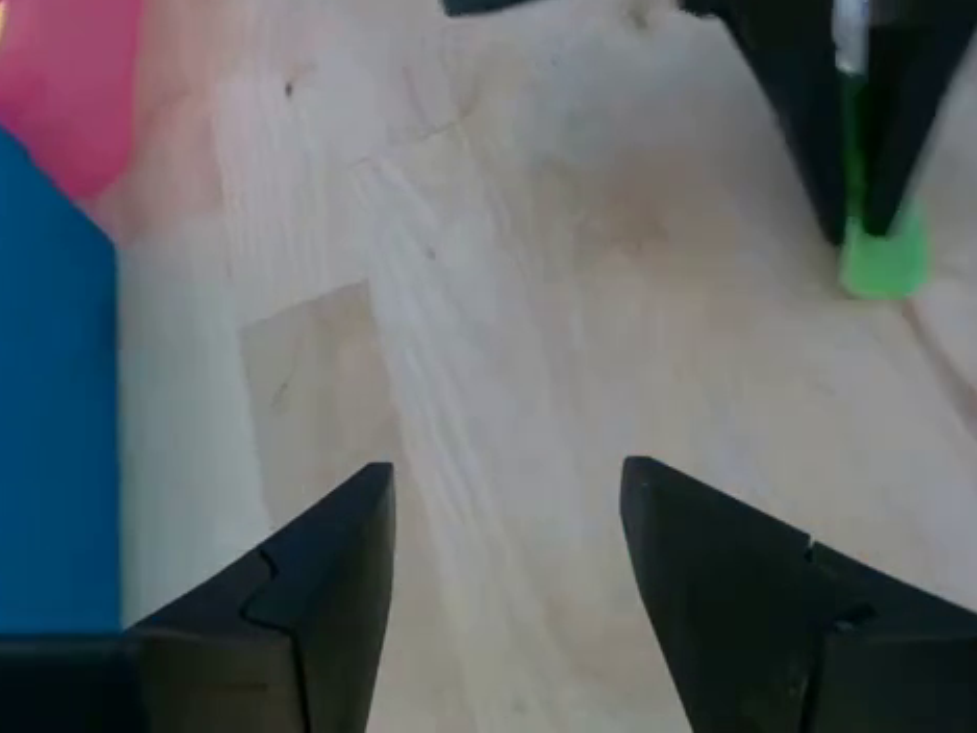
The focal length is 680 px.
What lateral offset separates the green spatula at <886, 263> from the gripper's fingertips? right by 4.2 in
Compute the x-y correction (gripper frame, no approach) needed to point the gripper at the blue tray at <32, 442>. left by 4.7 in, down by 1.0 in
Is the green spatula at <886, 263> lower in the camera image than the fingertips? no
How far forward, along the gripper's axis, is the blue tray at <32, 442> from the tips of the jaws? 2.6 in
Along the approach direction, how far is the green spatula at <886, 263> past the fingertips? 3.1 in
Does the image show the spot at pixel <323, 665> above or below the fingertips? below
